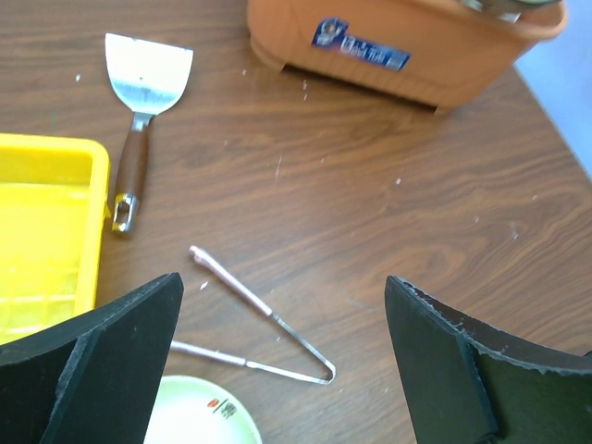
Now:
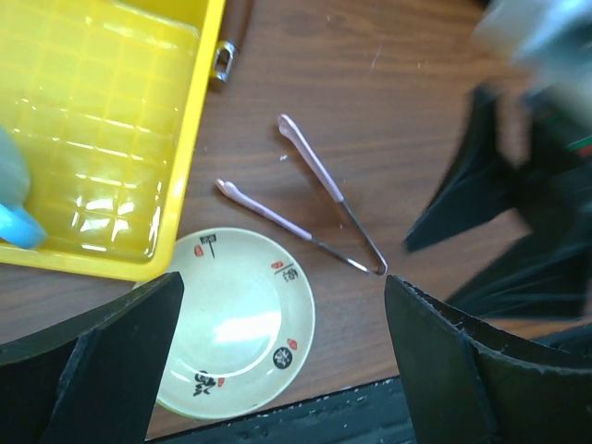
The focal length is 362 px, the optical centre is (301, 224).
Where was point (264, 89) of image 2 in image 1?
[172, 224]
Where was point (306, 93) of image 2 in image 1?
[216, 217]
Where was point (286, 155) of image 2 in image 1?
[206, 282]
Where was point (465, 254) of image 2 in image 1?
hidden
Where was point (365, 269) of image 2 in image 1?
[312, 378]
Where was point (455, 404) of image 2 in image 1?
on the gripper
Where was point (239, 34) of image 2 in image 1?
[136, 183]
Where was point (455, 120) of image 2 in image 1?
[371, 200]
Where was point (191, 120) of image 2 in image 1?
[84, 286]
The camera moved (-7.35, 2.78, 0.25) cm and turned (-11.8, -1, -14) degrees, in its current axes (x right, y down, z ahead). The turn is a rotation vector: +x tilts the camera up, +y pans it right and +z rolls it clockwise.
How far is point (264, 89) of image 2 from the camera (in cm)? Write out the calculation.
Match in image 1: (172, 224)
Lens distortion: small
Without the rotation = (172, 224) rotated by (11.8, 1, 14) degrees = (188, 118)
Shift in x = 188 - 264 = -76 px
Pixels from centre = 188 - 301 = -113 px
Depth = (focal length * move right - pixels from centre * move ahead) / shift = (362 * (-7.35) - (-113) * 0.25) / (-76) = (-2660.7 - (-28.25)) / (-76) = -2632.45 / (-76) = 34.6 cm
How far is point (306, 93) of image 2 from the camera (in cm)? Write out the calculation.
Match in image 1: (216, 217)
Lens distortion: small
Without the rotation = (216, 217) rotated by (11.8, 1, 14) degrees = (234, 122)
Shift in x = 234 - 306 = -72 px
Pixels from centre = 234 - 301 = -67 px
Depth = (focal length * move right - pixels from centre * move ahead) / shift = (362 * (-7.35) - (-67) * 0.25) / (-72) = (-2660.7 - (-16.75)) / (-72) = -2643.95 / (-72) = 36.7 cm
